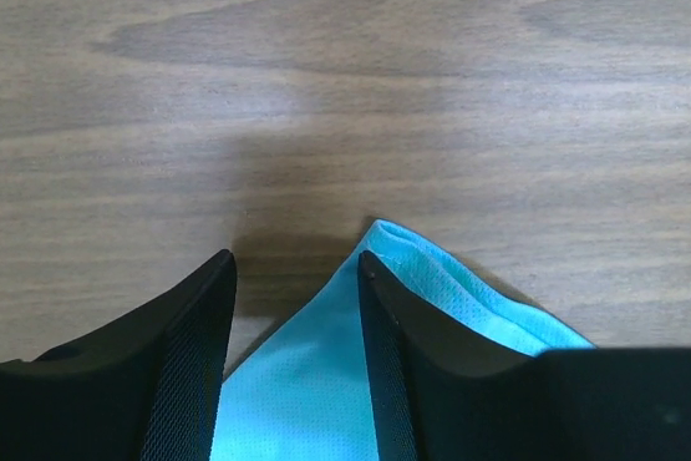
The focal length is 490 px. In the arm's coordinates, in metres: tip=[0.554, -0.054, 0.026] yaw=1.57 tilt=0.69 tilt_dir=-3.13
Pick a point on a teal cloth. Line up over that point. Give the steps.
Teal cloth: at (295, 426)
Going straight down, the gripper lands at: (294, 256)
Gap right in the image: about -0.001 m
Gap up in the image: about -0.060 m
Image right, in the arm's axes = (cos(yaw), sin(yaw)) = (cos(1.57), sin(1.57)) = (0.001, 1.000)
Image up, in the arm's axes = (-sin(yaw), cos(yaw)) = (-1.000, 0.001)
Move = gap right * image right + gap up * image up = -0.001 * (0.001, 1.000) + (-0.060) * (-1.000, 0.001) = (0.060, -0.001) m
Target = tip + move = (0.554, -0.054) + (0.060, -0.001) = (0.614, -0.055) m
Length of the move = sqrt(0.060^2 + (-0.001)^2) = 0.060 m
Lined up to begin with (within 0.02 m)? 0.060 >= 0.02, so no
